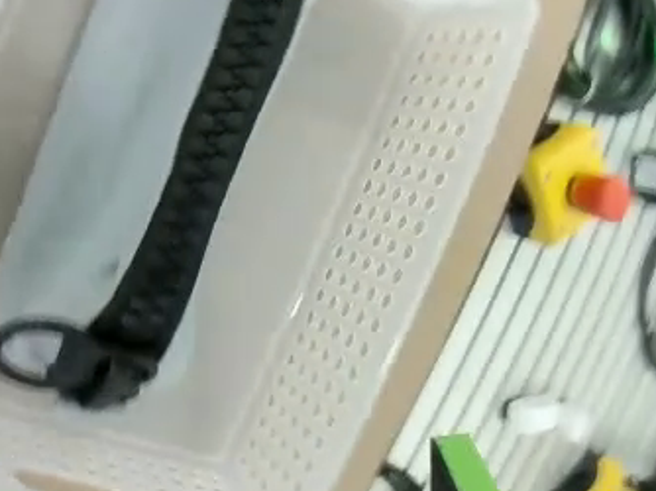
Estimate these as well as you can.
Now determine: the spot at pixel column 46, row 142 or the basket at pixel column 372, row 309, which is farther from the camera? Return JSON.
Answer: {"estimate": "basket at pixel column 372, row 309"}
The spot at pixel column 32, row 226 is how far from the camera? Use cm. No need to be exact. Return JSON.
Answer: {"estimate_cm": 29}
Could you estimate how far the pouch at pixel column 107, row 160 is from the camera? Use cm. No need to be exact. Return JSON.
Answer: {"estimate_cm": 28}
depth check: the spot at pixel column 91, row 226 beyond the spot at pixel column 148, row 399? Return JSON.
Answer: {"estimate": false}
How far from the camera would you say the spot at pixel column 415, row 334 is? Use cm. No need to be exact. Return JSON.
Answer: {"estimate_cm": 40}
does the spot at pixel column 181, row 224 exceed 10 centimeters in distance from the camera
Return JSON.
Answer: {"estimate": true}
